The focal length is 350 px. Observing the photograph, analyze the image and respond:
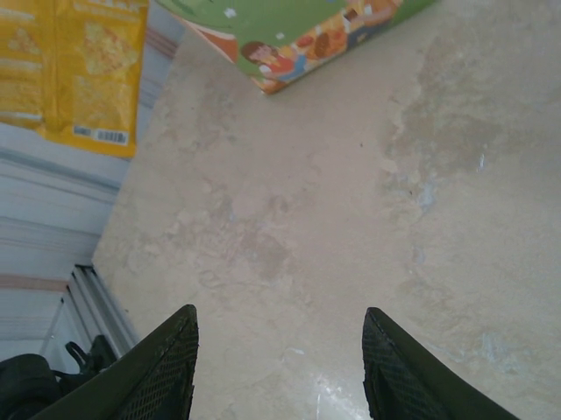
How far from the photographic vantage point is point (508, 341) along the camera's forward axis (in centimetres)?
20.3

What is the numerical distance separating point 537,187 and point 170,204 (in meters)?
0.433

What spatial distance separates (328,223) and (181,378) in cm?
24.0

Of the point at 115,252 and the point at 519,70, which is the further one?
the point at 115,252

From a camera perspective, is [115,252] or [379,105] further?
[115,252]

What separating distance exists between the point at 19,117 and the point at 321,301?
299 mm

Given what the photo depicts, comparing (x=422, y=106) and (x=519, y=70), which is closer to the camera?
(x=519, y=70)

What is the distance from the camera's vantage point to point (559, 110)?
215mm

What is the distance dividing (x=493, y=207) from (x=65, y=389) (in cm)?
50.0

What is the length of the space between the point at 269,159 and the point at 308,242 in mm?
113

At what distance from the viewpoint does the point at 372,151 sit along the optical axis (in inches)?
11.72

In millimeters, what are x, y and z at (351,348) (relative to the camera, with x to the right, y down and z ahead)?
(57, 109, 267)

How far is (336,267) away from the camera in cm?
29.4

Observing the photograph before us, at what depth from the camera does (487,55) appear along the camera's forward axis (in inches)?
9.94

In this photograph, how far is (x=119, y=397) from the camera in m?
0.055

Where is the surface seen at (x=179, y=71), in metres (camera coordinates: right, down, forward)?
(-0.172, -0.237, 0.596)

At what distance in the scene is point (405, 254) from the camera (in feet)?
0.843

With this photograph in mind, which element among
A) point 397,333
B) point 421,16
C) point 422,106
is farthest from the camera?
point 421,16

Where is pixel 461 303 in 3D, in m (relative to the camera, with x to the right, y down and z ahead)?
(0.120, 0.062, 0.224)

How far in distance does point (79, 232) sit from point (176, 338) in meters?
0.714

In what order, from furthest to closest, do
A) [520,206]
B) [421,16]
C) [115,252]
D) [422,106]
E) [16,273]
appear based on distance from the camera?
[16,273] > [115,252] > [421,16] > [422,106] > [520,206]

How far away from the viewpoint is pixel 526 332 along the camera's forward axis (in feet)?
0.651

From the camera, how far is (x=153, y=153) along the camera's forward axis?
0.582 meters
